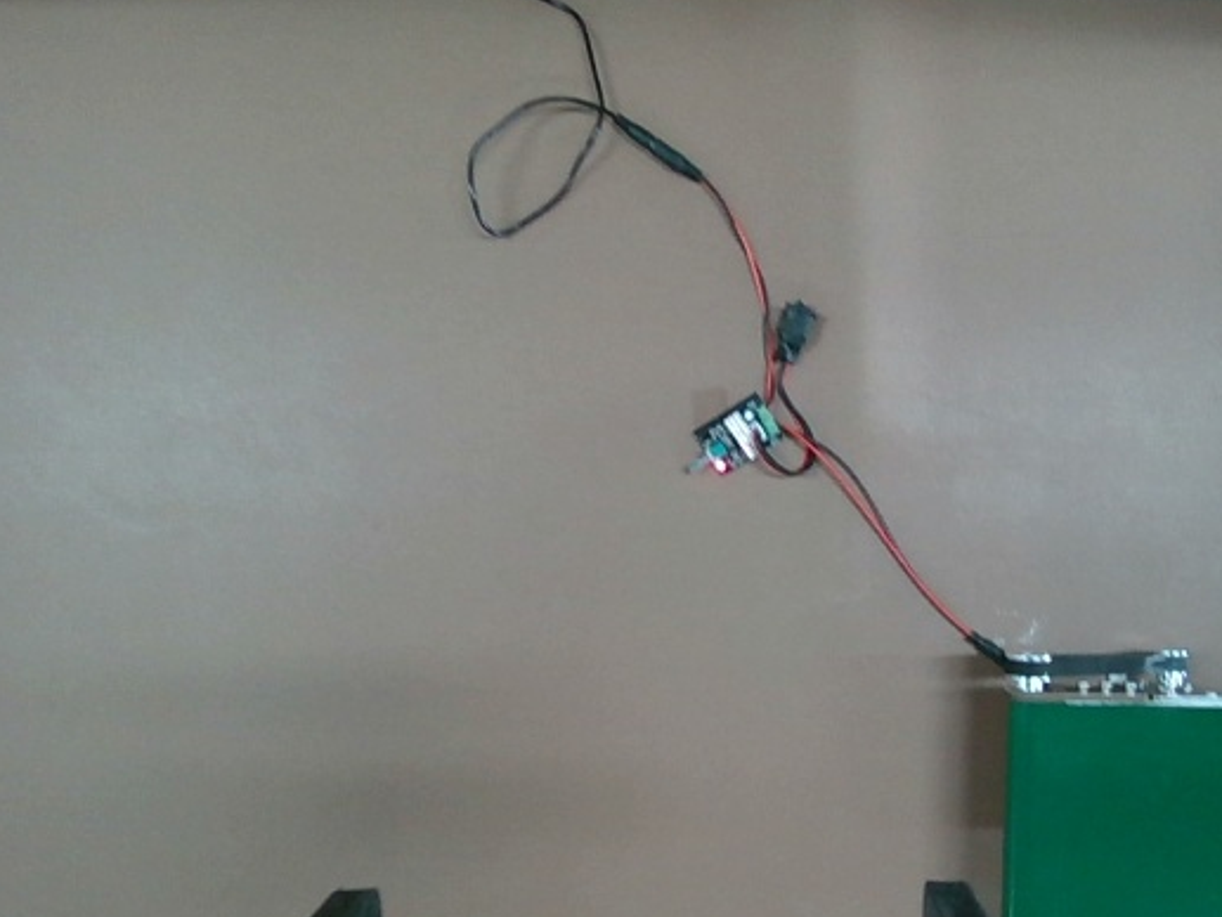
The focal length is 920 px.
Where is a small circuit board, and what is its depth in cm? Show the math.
Location: (743, 431)
Opposite edges: (686, 468), (770, 416)
Span in the image = sqrt((770 - 686)**2 + (468 - 416)**2) = 99 px
True span ~ 6.5 cm
Depth = focal length * true span / span in the image = 920 * 6.5 / 99 = 60.4 cm
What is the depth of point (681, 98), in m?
0.600
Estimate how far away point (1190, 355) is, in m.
0.606
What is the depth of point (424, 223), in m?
0.604
